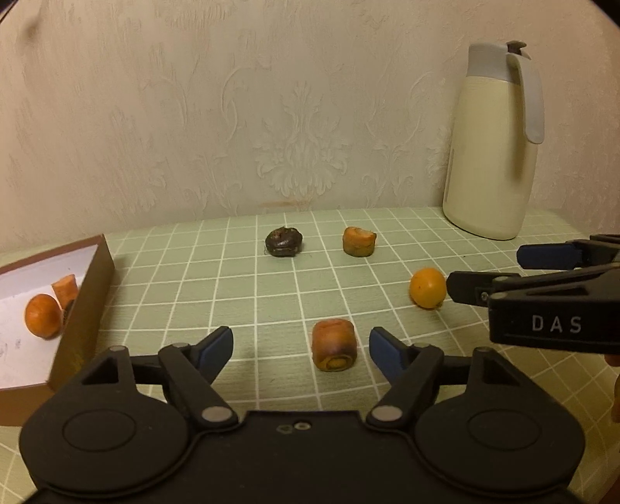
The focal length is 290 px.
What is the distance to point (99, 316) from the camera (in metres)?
0.216

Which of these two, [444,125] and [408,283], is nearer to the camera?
[408,283]

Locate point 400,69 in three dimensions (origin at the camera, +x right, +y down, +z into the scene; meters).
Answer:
(0.137, -0.278, 0.335)

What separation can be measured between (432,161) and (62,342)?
51.1cm

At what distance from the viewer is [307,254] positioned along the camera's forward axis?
12.33 inches

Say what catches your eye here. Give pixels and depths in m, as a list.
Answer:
- green checked bench [240, 295]: 0.255 m
- brown-orange cylindrical chunk [333, 344]: 0.171 m
- brown cardboard box [83, 306]: 0.185 m

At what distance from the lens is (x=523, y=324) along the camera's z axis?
0.304ft

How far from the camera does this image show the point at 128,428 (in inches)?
1.87

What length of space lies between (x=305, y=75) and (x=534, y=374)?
1.372 ft

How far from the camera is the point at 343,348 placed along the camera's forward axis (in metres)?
0.171

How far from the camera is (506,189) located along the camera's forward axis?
29.6cm

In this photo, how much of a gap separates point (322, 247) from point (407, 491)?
29.2 cm

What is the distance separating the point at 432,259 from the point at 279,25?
1.167ft

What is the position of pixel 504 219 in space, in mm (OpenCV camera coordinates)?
(268, -56, 318)

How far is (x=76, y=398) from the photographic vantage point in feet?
0.169

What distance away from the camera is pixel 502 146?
27.2 cm

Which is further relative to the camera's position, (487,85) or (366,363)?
(487,85)
